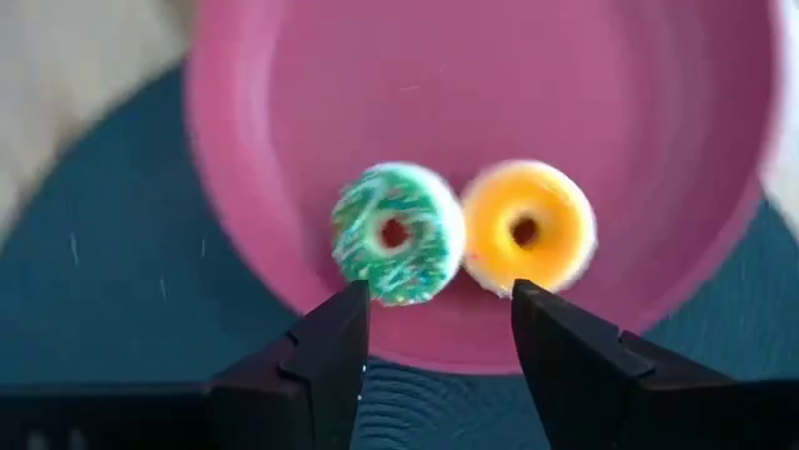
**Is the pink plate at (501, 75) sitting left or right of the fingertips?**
right

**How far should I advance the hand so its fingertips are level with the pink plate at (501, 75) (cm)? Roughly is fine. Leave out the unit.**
7

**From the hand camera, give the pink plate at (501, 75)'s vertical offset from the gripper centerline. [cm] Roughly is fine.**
6 up

